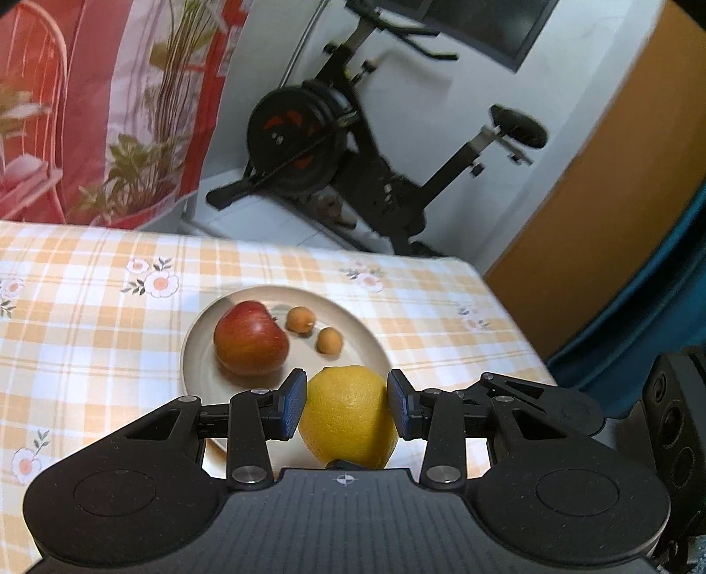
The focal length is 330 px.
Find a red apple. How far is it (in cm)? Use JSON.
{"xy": [249, 338], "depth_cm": 24.7}
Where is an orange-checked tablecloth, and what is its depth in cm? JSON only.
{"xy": [88, 318], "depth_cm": 24.4}
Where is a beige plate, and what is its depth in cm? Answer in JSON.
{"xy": [194, 353], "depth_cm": 25.9}
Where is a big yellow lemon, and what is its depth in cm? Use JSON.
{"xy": [349, 415], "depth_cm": 14.7}
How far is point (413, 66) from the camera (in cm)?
110.3
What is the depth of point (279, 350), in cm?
26.1
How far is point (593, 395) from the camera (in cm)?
57.5
